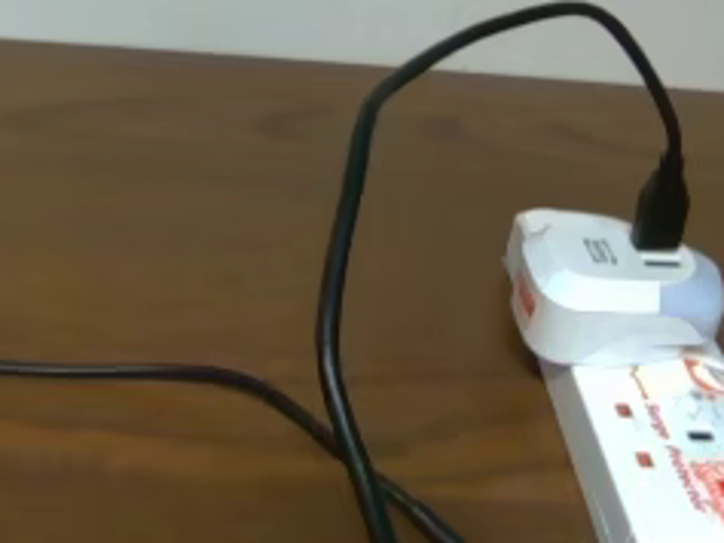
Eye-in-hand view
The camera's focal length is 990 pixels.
Could you estimate how far point column 401, row 196 is from the camera in centimeters? About 47 centimeters.
quick q: point column 352, row 538 farther from cam than point column 114, row 318? No.
Less than 39 centimeters between the lens and point column 691, row 507? Yes.
Point column 203, row 419 further away than point column 557, row 175? No.
distance camera point column 505, row 385
I need it in centimeters. About 37 centimeters.
